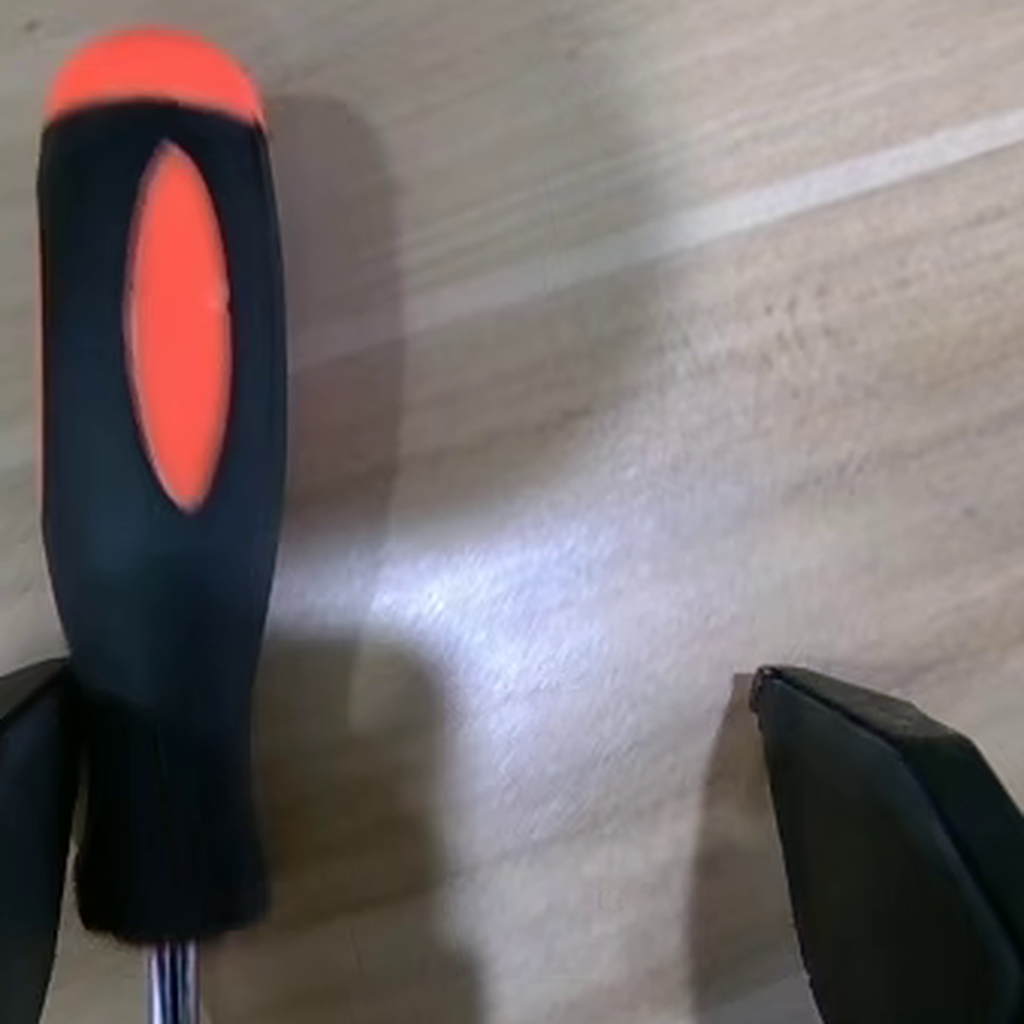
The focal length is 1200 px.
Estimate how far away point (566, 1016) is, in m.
0.124
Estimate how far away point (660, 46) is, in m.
0.130
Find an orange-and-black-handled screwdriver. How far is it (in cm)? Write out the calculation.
Location: (161, 309)
Endpoints: (50, 563), (273, 560)
Apparent size = √((273 − 50)² + (563 − 560)²) = 223 px
Physical size ≈ 2.1 cm
Distance = focal length × physical size / apparent size = 1200 × 2.1 / 223 = 11.3 cm
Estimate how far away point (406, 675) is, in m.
0.126
